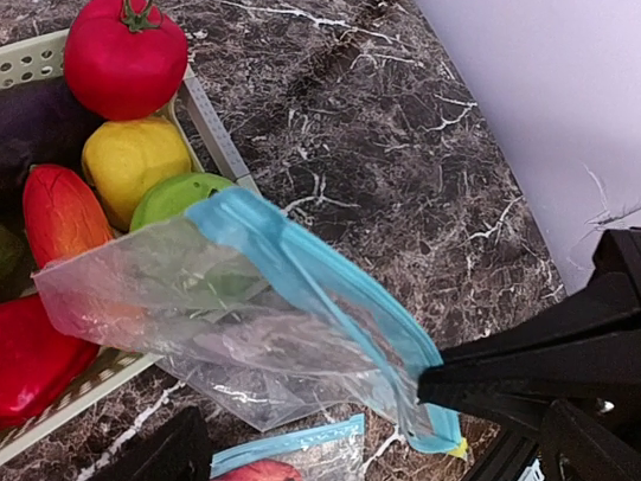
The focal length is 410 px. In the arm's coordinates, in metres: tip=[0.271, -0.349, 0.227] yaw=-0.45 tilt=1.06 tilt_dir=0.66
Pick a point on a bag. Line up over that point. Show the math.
Bag: at (315, 462)
Where the gripper would land: (184, 407)
Error right in the image ≈ 0.091 m
Error up in the image ≈ -0.035 m
Image right, in the arm's axes = (cos(yaw), sin(yaw)) = (cos(-0.45), sin(-0.45)) = (0.900, -0.435)
Image up, in the arm's axes = (-sin(yaw), cos(yaw)) = (0.435, 0.900)
Move = error right × image right + error up × image up = 0.091 × (0.900, -0.435) + (-0.035) × (0.435, 0.900) = (0.067, -0.071) m
Goal = tip + move = (0.271, -0.349) + (0.067, -0.071) = (0.338, -0.420) m
Distance to move = √(0.067² + (-0.071)²) = 0.098 m
Lined up before the move (within 0.02 m)? 0.098 ≥ 0.02, so no
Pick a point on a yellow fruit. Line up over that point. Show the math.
Yellow fruit: at (132, 155)
Where the gripper would land: (184, 407)
Error right in the image ≈ -0.072 m
Error up in the image ≈ 0.135 m
Image right, in the arm's axes = (cos(yaw), sin(yaw)) = (cos(-0.45), sin(-0.45)) = (0.900, -0.435)
Image up, in the arm's axes = (-sin(yaw), cos(yaw)) = (0.435, 0.900)
Move = error right × image right + error up × image up = -0.072 × (0.900, -0.435) + 0.135 × (0.435, 0.900) = (-0.006, 0.153) m
Goal = tip + move = (0.271, -0.349) + (-0.006, 0.153) = (0.265, -0.196) m
Distance to move = √((-0.006)² + 0.153²) = 0.153 m
Lined up before the move (within 0.02 m)? 0.153 ≥ 0.02, so no
